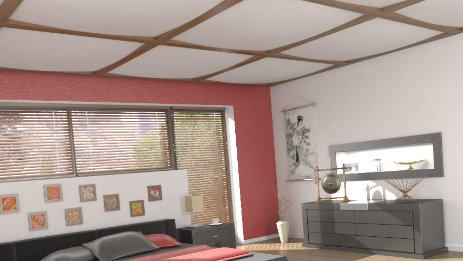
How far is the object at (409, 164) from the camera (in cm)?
582.5
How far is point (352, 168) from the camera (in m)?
6.494
